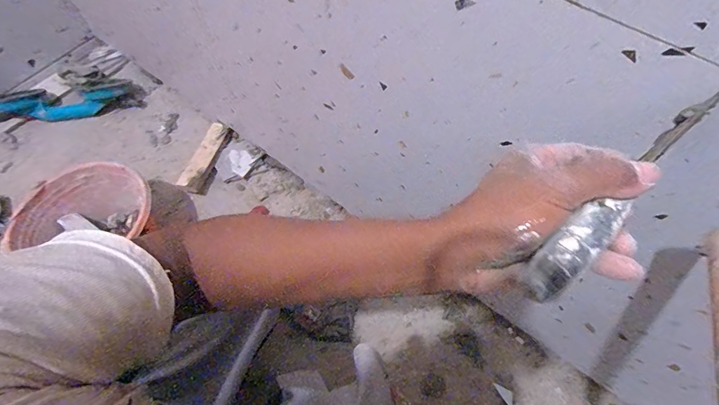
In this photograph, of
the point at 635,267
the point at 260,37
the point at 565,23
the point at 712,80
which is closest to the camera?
the point at 635,267

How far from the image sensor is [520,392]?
738 millimetres

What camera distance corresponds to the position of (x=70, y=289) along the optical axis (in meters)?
0.23

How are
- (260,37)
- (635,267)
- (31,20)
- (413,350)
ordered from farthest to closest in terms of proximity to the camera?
(31,20), (413,350), (260,37), (635,267)

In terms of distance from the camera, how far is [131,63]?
3.498 ft

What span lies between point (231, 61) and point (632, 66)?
58.5cm

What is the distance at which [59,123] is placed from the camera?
40.21 inches

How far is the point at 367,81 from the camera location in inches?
19.24

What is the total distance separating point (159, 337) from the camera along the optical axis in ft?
0.90

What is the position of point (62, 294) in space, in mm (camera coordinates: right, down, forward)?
(-172, 54, 230)

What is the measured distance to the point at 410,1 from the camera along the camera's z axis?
0.37 metres

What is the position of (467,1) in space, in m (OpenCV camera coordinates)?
(0.088, -0.166, 0.325)

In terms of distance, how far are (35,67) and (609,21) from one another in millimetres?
1284

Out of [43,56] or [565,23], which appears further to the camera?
[43,56]

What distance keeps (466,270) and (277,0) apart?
0.41 m

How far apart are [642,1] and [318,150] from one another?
0.54 m

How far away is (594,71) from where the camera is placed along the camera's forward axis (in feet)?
1.00

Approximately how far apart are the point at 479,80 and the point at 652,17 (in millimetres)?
144

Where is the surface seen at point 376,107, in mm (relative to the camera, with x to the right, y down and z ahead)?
(22, -124, 517)

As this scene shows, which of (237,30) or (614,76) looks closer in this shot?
(614,76)

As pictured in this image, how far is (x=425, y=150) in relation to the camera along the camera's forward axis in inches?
20.46

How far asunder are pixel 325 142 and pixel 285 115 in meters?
0.09
